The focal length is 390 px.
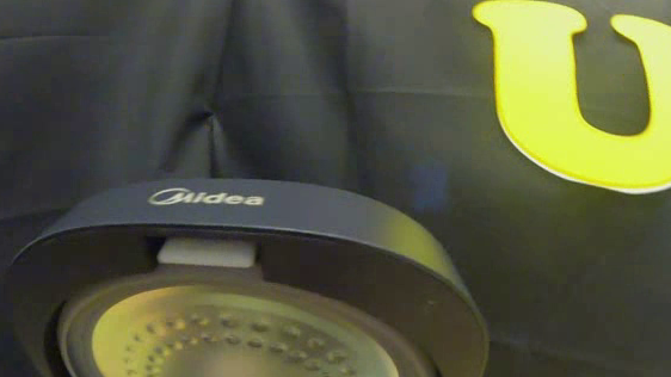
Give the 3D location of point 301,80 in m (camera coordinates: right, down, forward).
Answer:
(-0.065, -0.272, 0.814)

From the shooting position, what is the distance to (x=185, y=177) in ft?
2.627

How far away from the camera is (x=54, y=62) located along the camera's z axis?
0.586 metres

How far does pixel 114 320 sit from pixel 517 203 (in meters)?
0.591

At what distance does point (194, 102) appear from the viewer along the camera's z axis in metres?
0.818

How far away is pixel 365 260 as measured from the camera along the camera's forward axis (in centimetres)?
10.7

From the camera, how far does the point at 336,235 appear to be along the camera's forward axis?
105 millimetres

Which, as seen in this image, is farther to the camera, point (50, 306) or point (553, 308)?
point (553, 308)

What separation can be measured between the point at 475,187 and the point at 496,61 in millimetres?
255

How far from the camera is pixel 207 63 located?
2.759 ft

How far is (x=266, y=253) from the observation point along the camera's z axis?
4.10 inches

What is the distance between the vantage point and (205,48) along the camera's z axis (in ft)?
2.754

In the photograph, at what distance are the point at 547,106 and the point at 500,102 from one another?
0.259ft

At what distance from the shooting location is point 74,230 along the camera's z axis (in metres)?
0.100

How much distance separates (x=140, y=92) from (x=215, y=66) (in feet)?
0.669

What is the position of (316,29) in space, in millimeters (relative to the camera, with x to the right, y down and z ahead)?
(-26, -414, 800)

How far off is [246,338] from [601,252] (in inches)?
22.74

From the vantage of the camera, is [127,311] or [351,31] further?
[351,31]

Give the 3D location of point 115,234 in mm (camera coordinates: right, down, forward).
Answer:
(-64, 12, 100)

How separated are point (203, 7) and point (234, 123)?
367mm

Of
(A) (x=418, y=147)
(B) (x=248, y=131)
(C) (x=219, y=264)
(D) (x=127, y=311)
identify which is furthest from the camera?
(B) (x=248, y=131)

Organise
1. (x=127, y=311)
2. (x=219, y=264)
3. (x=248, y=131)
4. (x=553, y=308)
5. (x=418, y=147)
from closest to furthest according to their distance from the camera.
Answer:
(x=219, y=264) → (x=127, y=311) → (x=553, y=308) → (x=418, y=147) → (x=248, y=131)
